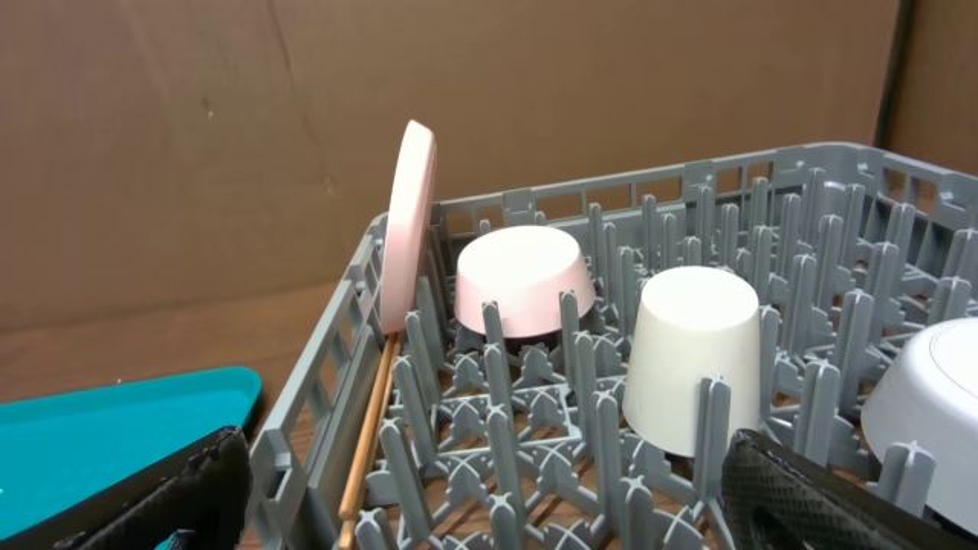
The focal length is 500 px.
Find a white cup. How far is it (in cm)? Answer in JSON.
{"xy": [697, 327], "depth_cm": 23.9}
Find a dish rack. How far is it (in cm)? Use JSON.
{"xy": [836, 222], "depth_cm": 41.6}
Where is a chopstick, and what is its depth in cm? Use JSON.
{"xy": [364, 456], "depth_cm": 30.2}
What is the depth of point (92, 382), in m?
0.503
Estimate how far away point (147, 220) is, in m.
0.591
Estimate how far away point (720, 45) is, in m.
0.540
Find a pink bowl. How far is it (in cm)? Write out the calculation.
Location: (521, 265)
Opposite edges: (456, 281), (590, 281)
Size in pixels = 590 - 456 = 134 px
Physical size ≈ 10.5 cm
Depth = focal length · physical size / size in pixels = 500 · 10.5 / 134 = 39.2 cm
